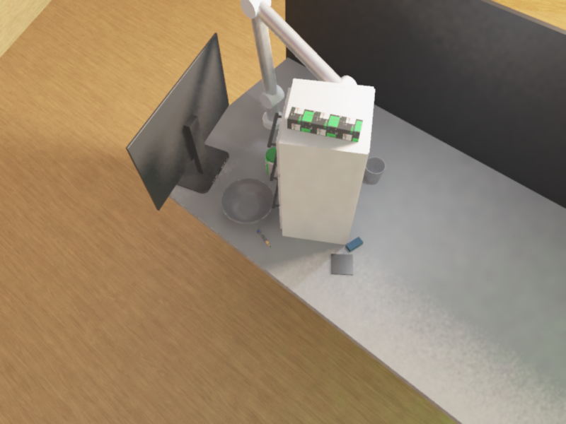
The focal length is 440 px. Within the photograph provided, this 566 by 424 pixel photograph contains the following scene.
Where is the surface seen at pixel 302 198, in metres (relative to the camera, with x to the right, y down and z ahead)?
(0.060, -0.043, 1.346)

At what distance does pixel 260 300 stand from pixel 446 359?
1.264m

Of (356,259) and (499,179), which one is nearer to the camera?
(356,259)

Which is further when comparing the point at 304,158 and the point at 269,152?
the point at 269,152

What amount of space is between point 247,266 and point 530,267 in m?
1.497

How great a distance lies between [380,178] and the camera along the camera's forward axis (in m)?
1.707

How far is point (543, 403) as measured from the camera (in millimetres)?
1277

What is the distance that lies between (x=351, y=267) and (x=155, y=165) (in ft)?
2.444

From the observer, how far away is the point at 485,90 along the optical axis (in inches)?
59.21

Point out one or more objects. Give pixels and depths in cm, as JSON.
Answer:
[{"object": "block", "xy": [354, 244], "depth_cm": 154.0}, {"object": "cup", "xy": [375, 167], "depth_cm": 168.8}, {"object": "monitor", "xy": [184, 131], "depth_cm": 152.0}, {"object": "box", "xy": [325, 124], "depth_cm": 112.2}]

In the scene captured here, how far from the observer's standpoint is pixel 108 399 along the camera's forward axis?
2186mm

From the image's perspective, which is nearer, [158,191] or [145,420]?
[158,191]

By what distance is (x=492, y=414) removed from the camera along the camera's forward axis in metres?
1.264

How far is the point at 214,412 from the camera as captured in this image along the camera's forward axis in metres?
2.147

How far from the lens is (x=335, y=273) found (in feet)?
4.914

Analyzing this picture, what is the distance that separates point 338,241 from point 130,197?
1.750 m

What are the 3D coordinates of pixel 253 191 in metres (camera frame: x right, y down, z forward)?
(-0.113, -0.077, 1.667)

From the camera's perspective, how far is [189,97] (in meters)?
1.475
